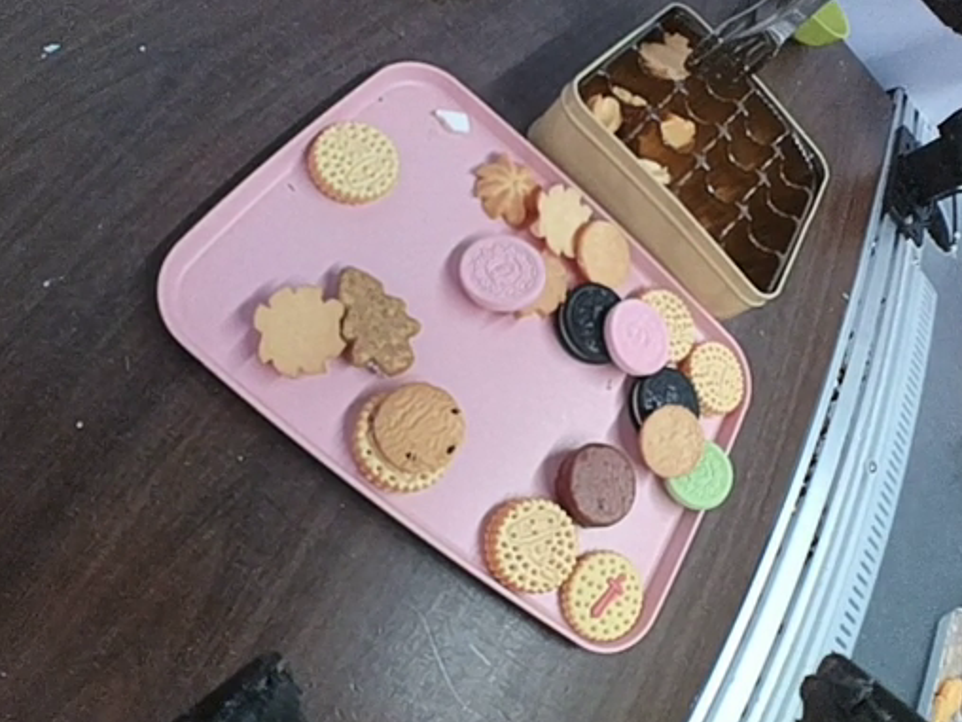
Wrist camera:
**If a laser pointer's dot moved from the black cookie @ (582, 315) to the tan swirl cookie @ (296, 324) on a screen displaying this picture, would it travel right or left?**
Left.

**Turn the photo upside down with a half-turn. Is the tan swirl cookie @ (296, 324) then to the left or right of the black cookie @ (582, 315)?**
Right.

